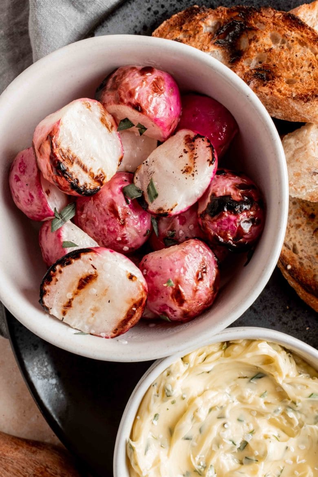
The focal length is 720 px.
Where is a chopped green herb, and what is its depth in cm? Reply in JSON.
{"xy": [62, 216], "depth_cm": 28.7}
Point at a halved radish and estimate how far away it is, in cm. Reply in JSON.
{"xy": [95, 292], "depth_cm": 27.8}
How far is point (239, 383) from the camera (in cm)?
32.9
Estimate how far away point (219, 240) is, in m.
0.280
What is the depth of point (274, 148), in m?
0.279
